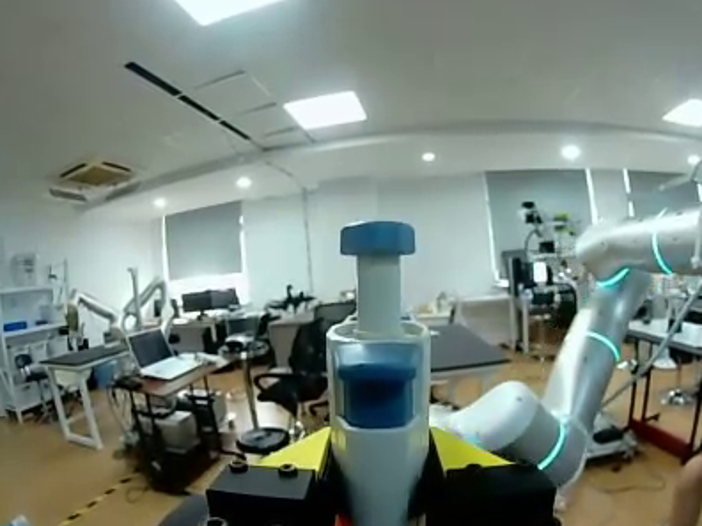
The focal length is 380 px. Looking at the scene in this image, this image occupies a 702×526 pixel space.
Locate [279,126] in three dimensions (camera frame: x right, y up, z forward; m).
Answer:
(-0.681, 1.281, 3.327)

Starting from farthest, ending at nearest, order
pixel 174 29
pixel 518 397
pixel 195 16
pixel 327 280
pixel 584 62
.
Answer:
pixel 327 280 > pixel 584 62 > pixel 174 29 > pixel 195 16 > pixel 518 397

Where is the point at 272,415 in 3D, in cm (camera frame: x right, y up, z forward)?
(-71.1, -132.8, 307.3)

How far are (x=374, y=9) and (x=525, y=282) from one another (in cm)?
405.7

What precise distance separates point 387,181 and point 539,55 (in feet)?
10.677

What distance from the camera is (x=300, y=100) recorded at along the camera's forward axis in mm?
2766

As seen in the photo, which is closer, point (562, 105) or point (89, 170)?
point (562, 105)

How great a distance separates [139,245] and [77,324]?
360.0 centimetres

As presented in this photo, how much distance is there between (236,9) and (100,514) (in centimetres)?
285.5

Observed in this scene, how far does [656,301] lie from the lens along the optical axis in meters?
3.210

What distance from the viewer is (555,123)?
10.903 ft

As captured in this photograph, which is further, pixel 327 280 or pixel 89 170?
pixel 327 280

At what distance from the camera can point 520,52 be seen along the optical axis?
6.900 feet

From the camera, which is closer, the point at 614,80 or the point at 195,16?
the point at 195,16

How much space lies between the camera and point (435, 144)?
3.866 metres

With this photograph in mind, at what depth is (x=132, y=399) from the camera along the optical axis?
1862mm

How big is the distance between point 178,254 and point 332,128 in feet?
11.429

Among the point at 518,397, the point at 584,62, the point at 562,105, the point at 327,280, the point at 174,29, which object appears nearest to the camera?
the point at 518,397

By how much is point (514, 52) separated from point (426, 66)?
25.27 inches

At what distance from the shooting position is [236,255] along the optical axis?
543.0 centimetres

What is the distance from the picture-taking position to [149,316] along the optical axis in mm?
5420

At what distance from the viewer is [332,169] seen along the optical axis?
15.322ft

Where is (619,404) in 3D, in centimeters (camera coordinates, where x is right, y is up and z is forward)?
(213.8, -110.7, 229.0)
